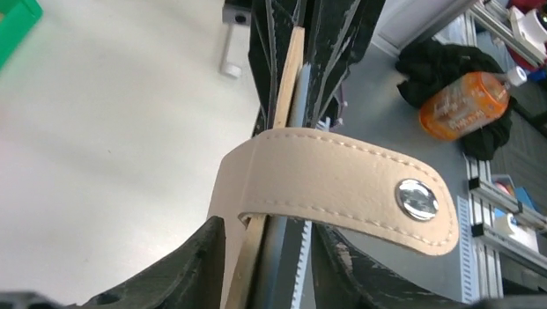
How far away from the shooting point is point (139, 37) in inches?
22.11

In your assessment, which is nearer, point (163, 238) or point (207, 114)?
point (163, 238)

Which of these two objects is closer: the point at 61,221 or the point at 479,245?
the point at 61,221

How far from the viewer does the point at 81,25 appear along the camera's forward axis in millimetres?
522

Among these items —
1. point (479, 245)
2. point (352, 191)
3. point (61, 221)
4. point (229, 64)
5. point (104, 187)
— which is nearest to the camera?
point (352, 191)

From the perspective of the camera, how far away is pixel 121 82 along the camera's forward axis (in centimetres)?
51.7

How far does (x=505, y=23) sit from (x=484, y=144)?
0.71 metres

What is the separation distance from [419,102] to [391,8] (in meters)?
0.21

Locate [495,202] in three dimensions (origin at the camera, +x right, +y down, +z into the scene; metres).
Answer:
(0.497, 0.107, 0.845)

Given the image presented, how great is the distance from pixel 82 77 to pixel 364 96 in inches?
20.21

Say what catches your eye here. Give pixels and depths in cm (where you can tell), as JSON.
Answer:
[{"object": "green bin", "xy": [7, 47], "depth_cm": 43.1}, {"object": "stud", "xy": [418, 199]}, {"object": "holder", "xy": [324, 174], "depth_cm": 10.1}]

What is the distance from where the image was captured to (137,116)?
0.51 m

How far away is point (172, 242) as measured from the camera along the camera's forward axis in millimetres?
461

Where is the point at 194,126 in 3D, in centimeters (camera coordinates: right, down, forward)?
(-11.3, -4.0, 54.6)

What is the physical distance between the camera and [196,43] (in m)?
0.61

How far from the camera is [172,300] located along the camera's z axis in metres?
0.07

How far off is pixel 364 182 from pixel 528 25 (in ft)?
5.03

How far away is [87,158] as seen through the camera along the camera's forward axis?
0.45 m
